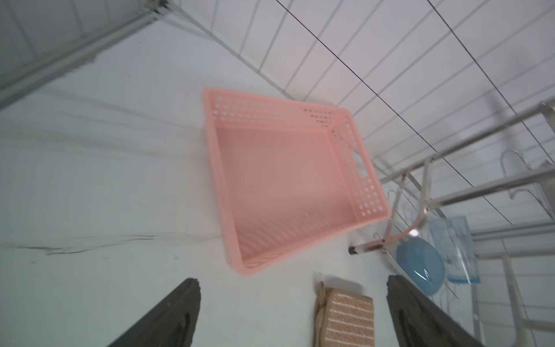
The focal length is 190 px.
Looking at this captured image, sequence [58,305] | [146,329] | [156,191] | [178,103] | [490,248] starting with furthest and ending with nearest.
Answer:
1. [490,248]
2. [178,103]
3. [156,191]
4. [58,305]
5. [146,329]

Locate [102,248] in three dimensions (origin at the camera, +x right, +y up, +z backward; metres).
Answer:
(-0.211, -0.085, -0.229)

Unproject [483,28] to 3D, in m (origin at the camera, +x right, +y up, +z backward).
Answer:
(0.348, 0.231, -0.332)

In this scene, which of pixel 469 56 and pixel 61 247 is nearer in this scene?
pixel 61 247

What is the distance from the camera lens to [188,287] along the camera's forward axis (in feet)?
0.28

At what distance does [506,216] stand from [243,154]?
82.8 cm

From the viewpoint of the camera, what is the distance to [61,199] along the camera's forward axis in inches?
8.91

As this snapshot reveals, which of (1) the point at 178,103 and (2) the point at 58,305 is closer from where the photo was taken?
(2) the point at 58,305

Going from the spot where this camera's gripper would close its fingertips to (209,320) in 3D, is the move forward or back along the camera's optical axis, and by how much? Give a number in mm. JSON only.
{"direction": "forward", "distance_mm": 162}

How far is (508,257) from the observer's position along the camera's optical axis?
57.1 cm

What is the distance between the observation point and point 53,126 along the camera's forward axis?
0.812 feet

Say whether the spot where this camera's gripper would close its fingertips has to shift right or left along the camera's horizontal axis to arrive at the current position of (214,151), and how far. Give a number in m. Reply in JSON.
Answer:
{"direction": "left", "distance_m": 0.093}

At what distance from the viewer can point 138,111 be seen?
30.9 centimetres

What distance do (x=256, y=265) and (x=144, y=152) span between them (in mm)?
226

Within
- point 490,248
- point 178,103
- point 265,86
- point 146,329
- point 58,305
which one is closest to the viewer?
point 146,329

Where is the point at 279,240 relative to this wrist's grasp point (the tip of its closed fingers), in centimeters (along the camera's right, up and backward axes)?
(-0.2, -6.4, -25.4)

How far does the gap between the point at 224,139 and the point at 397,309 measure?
0.34m

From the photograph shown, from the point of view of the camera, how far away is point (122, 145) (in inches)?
11.01

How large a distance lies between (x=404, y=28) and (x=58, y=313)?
0.62m

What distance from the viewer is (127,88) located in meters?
0.31

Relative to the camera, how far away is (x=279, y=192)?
0.39 metres

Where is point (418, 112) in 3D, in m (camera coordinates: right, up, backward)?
(0.333, 0.133, -0.466)

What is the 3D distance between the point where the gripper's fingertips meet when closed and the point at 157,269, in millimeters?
230

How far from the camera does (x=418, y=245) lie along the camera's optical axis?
0.40m

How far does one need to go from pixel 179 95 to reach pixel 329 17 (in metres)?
0.32

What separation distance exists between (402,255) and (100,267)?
1.606 feet

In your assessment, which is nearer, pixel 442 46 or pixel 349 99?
pixel 442 46
